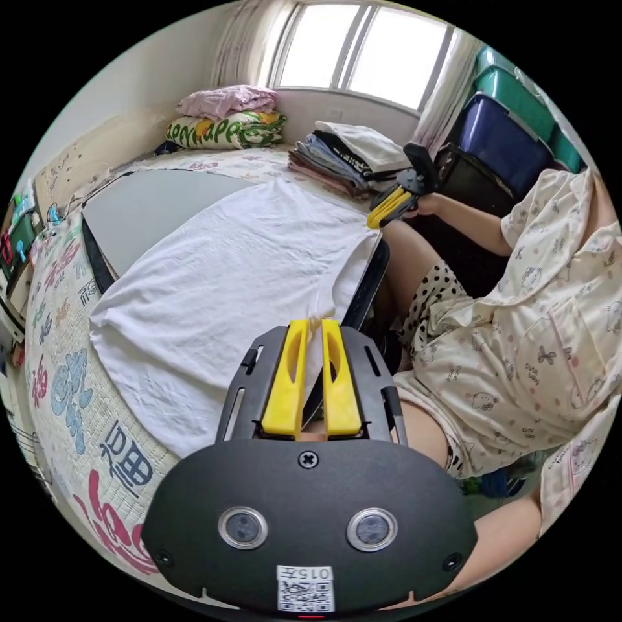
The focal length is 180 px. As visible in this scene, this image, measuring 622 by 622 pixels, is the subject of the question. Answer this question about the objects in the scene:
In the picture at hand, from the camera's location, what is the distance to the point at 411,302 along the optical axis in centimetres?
56.0

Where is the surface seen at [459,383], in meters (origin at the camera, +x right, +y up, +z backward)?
(0.310, -0.139, -0.296)

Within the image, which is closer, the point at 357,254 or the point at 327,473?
the point at 327,473

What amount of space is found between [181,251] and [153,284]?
0.327 ft

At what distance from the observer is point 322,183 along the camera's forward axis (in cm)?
72.2

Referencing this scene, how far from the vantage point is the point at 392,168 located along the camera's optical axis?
22.36 inches

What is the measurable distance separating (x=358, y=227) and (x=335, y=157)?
50.3cm

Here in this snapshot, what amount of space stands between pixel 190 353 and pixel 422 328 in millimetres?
567

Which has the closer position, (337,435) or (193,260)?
(337,435)

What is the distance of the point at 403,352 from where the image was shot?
58.7 cm

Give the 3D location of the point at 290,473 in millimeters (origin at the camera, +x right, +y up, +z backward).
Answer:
(-6, -46, -42)

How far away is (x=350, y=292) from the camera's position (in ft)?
1.143

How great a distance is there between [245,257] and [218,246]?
0.076 metres

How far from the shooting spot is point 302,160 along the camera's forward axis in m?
0.736

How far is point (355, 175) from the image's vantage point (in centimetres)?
62.7

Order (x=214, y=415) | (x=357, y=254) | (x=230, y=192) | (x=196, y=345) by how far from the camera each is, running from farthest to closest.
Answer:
1. (x=230, y=192)
2. (x=357, y=254)
3. (x=196, y=345)
4. (x=214, y=415)

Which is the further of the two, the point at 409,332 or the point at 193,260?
the point at 409,332

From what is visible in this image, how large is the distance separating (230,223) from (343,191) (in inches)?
22.41

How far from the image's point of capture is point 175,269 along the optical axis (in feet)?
0.980

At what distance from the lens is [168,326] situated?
0.795 ft

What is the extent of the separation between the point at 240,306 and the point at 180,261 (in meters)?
0.186

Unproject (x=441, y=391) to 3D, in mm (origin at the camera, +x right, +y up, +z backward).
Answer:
(284, -161, -323)

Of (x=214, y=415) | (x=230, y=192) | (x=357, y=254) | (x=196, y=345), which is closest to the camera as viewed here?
(x=214, y=415)
